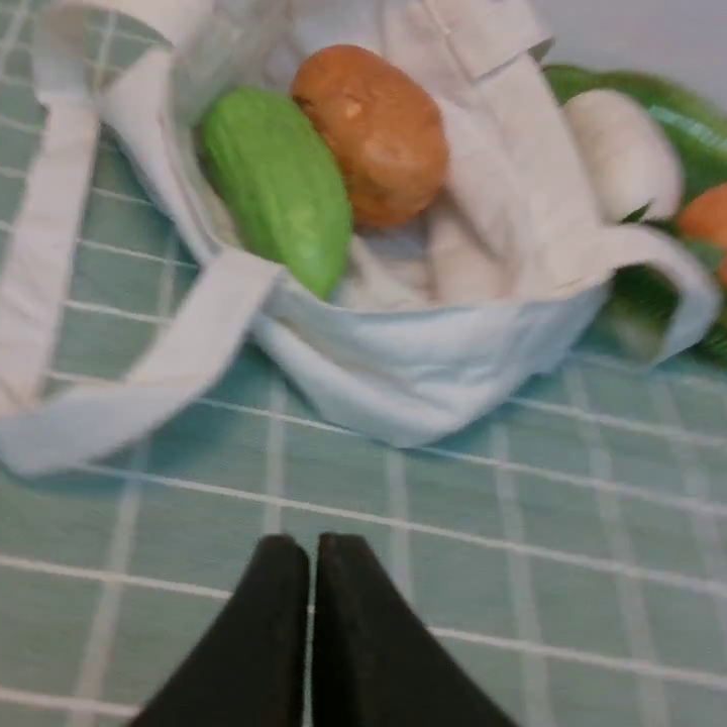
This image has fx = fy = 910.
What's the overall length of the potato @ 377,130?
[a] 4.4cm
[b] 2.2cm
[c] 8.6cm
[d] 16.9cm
c

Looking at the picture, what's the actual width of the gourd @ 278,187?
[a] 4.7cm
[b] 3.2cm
a

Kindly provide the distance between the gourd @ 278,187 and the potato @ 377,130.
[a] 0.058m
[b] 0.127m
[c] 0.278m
a

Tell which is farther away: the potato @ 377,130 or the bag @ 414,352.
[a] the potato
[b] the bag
a

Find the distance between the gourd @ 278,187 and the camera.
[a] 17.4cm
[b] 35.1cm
b

